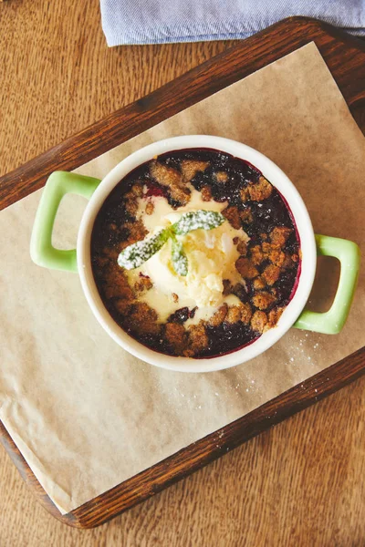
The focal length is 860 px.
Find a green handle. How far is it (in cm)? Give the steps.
Position in the image: (49, 216)
Endpoints: (45, 267), (68, 173)
Span in the image = sqrt((68 - 45)^2 + (267 - 173)^2) = 97 px
Actual span: about 5.0 cm
Distance from the camera = focal length * actual span / span in the image = 860 * 5.0 / 97 = 44.3 cm
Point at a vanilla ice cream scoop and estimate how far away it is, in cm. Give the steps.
Position in the image: (200, 259)
Endpoints: (187, 322), (192, 187)
Span in the image = sqrt((192 - 187)^2 + (322 - 187)^2) = 135 px
Actual span: about 7.2 cm
Distance from the camera = focal length * actual span / span in the image = 860 * 7.2 / 135 = 45.9 cm
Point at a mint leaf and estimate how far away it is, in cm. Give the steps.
Position in the image: (198, 221)
Endpoints: (172, 227), (223, 216)
Span in the image = sqrt((223 - 172)^2 + (227 - 216)^2) = 52 px
Actual span: about 2.7 cm
Distance from the camera = focal length * actual span / span in the image = 860 * 2.7 / 52 = 44.7 cm
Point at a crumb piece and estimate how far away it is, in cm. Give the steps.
Position in the image: (171, 181)
Endpoints: (152, 162), (188, 201)
Span in the image = sqrt((188 - 152)^2 + (201 - 162)^2) = 53 px
Actual span: about 2.8 cm
Distance from the camera = focal length * actual span / span in the image = 860 * 2.8 / 53 = 45.4 cm
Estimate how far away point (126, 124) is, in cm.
50.5
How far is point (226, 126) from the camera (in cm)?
50.4
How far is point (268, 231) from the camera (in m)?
0.467
